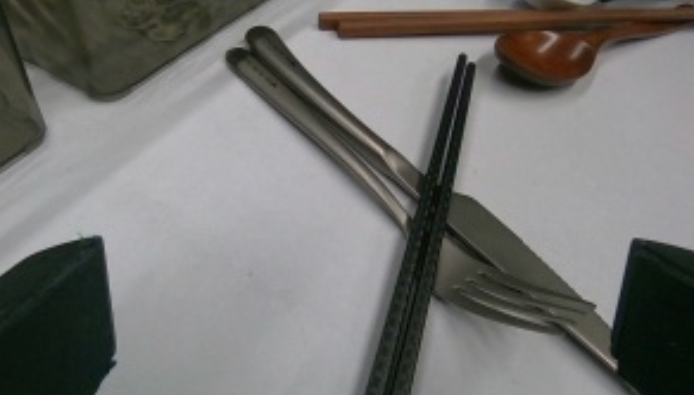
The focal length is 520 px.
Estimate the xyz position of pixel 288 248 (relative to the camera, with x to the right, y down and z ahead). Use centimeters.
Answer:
(-2.1, 1.8, 17.9)

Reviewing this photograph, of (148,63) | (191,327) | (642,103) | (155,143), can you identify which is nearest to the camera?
(191,327)

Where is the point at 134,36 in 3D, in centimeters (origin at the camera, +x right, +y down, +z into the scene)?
(-8.8, -6.6, 21.1)

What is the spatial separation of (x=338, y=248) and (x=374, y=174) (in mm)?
36

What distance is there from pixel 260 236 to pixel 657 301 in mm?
130

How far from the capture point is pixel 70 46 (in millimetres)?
201

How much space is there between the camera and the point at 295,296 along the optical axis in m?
0.167

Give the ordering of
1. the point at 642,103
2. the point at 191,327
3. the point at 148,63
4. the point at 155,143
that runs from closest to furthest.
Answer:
the point at 191,327, the point at 155,143, the point at 148,63, the point at 642,103

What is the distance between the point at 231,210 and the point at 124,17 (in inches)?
3.58

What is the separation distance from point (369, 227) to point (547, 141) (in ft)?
0.341

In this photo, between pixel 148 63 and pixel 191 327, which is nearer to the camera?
pixel 191 327

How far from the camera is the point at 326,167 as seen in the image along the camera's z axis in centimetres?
20.9

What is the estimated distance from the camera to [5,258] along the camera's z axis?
0.525 ft

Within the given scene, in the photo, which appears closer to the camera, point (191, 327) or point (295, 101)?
point (191, 327)

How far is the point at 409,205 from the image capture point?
0.200 metres

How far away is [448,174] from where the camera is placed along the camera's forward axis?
21.0cm

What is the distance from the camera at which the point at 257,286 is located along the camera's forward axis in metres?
0.167

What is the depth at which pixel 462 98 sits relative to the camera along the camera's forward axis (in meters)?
0.247

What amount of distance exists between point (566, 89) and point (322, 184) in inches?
5.90

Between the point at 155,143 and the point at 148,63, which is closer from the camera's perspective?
the point at 155,143

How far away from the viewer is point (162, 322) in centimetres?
15.4

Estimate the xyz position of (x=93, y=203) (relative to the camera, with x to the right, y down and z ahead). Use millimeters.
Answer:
(-91, 2, 180)
